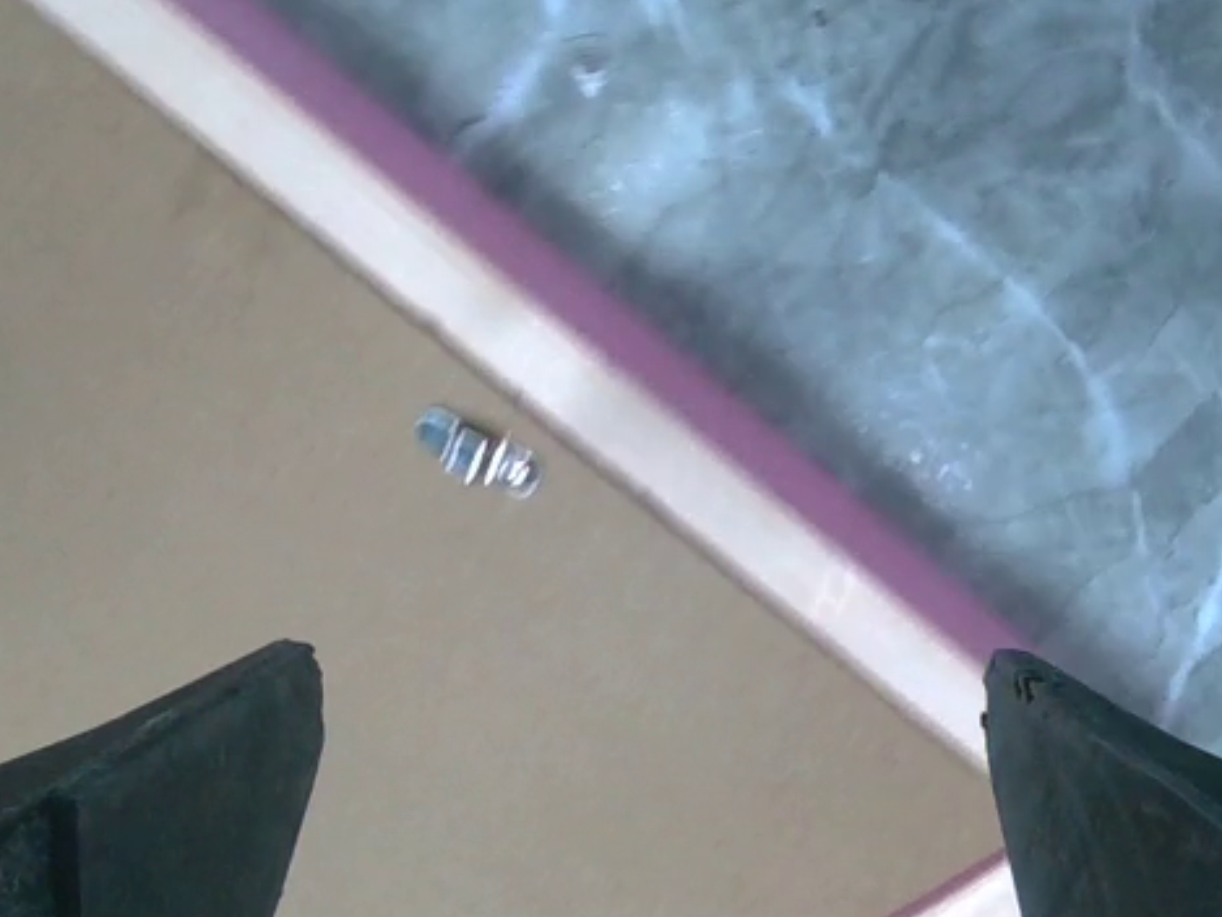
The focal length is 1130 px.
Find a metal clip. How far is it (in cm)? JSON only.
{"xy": [488, 462], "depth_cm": 22.1}
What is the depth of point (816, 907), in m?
0.258
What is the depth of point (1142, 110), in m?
0.163
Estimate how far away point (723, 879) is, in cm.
26.2
